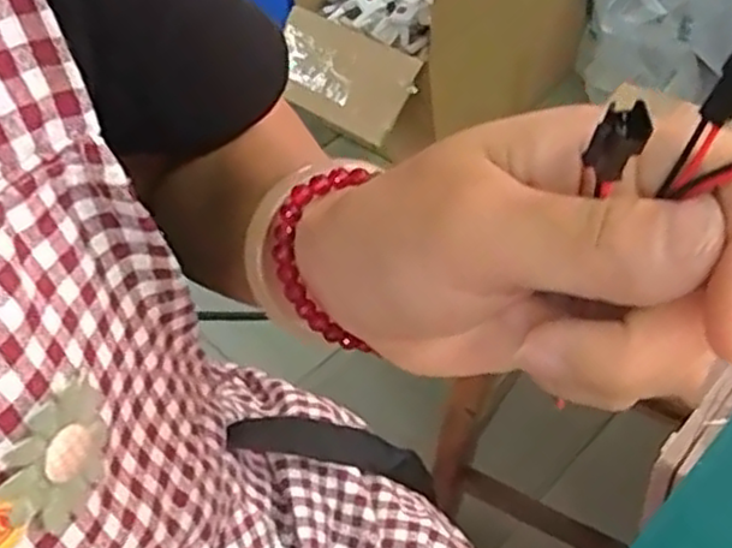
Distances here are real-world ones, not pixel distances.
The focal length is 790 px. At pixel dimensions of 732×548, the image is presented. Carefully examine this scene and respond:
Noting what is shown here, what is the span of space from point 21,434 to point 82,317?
3.5cm

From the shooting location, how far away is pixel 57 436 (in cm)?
21.6

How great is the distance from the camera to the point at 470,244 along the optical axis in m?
0.16

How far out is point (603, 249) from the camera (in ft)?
0.48

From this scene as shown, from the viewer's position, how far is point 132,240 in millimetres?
248

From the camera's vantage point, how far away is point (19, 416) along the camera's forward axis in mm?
211

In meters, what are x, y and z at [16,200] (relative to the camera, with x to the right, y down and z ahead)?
(-0.082, -0.019, 0.211)

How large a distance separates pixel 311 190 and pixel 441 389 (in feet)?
1.90

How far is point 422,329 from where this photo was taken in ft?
0.62

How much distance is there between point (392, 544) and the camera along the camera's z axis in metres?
0.41

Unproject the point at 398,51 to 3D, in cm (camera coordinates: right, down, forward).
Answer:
(6.3, -37.1, 130.7)

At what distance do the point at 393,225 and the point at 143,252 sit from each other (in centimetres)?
10.3

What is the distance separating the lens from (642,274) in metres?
0.14

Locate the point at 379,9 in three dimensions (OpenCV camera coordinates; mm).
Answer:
(33, -462, 1373)

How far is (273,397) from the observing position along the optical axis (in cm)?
45.6

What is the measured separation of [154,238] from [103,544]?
3.50 inches
